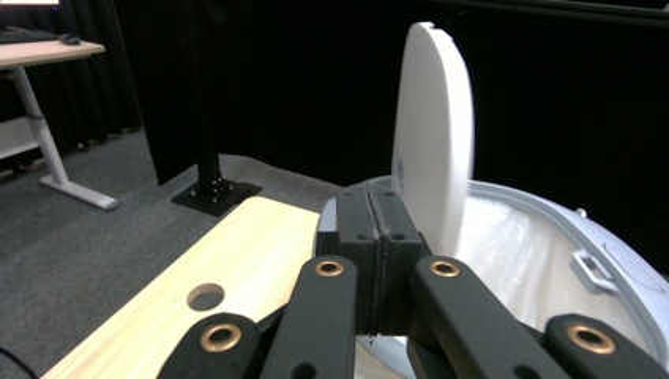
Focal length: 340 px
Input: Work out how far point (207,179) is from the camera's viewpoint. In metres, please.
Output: Approximately 1.73 meters.
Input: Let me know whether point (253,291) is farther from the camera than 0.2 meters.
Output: Yes
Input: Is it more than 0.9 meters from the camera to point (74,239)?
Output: Yes
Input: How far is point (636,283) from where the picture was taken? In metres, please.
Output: 0.20 meters, roughly.
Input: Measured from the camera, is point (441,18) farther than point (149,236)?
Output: No
